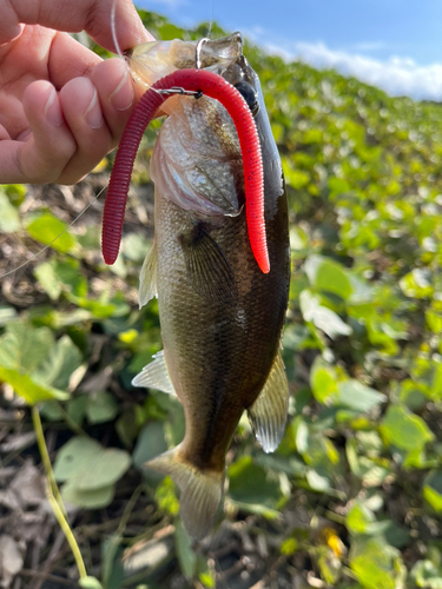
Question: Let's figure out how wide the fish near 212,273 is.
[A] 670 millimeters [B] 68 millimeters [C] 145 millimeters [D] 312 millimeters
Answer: [B]

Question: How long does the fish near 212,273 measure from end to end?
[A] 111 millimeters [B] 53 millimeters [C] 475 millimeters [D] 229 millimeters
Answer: [D]

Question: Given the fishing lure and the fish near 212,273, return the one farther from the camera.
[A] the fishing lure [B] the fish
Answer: [B]

